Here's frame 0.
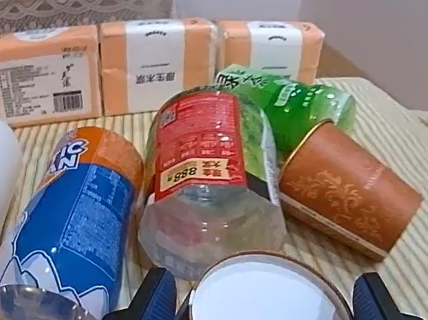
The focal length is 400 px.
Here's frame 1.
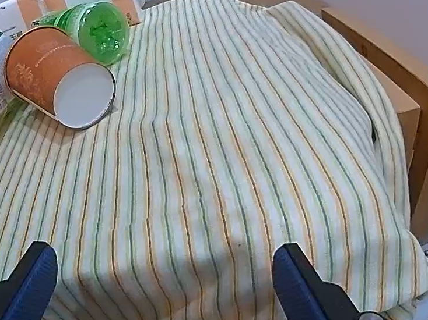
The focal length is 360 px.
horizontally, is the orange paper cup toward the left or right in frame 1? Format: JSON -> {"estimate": "left"}
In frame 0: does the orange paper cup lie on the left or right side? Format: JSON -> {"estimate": "right"}
